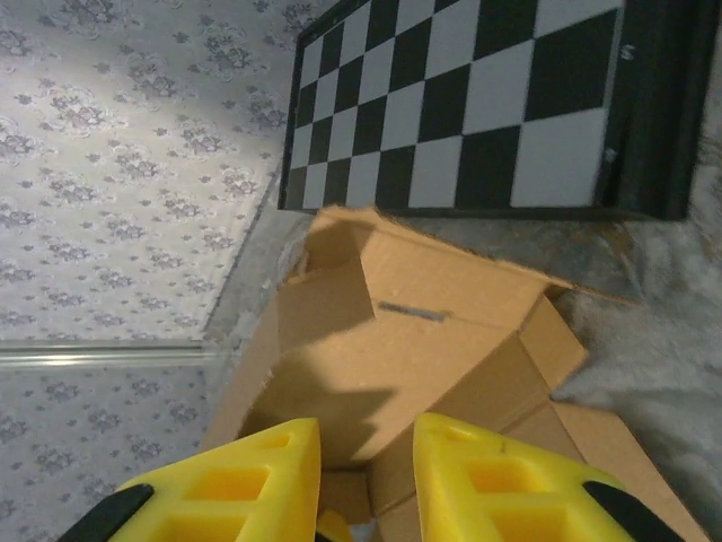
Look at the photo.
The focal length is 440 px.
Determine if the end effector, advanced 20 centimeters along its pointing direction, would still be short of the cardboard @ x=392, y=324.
No
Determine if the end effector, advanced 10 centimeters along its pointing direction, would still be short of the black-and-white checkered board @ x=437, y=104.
Yes
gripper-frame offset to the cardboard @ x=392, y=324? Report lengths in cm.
Measured from the fingertips in the gripper's own frame, the cardboard @ x=392, y=324 lies 1.4 centimeters to the right, 4.8 centimeters down and 12.1 centimeters forward.
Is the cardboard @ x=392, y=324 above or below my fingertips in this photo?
In the photo, the cardboard @ x=392, y=324 is above the fingertips.
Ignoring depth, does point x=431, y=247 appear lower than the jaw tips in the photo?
No.
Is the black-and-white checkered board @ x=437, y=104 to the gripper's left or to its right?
Right for the black-and-white checkered board @ x=437, y=104.
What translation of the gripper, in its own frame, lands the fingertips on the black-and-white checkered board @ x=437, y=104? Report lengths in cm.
The TCP reaches the black-and-white checkered board @ x=437, y=104 after a tool-frame translation of 4.4 centimeters to the right, 5.0 centimeters up and 20.9 centimeters forward.
